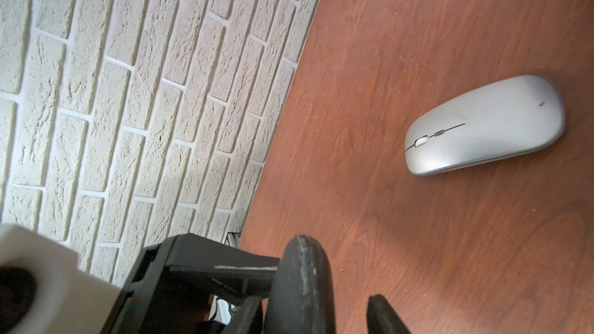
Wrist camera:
Is the grey mouse more than 2 centimetres wide, edge to edge? Answer in JSON.
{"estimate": true}
